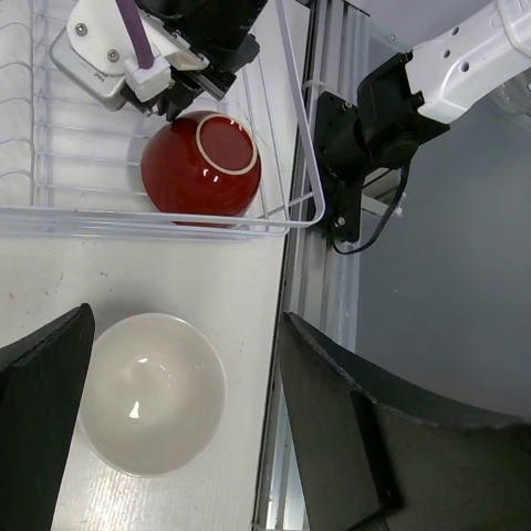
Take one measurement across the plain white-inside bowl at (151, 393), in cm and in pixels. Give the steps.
Real size ≈ 11.7 cm
Opposite edges: (136, 474), (172, 317)
Size in pixels = √((172 - 136)² + (474 - 317)²) = 161 px
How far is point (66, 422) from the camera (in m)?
0.123
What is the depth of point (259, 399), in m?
0.417
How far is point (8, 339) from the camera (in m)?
0.344
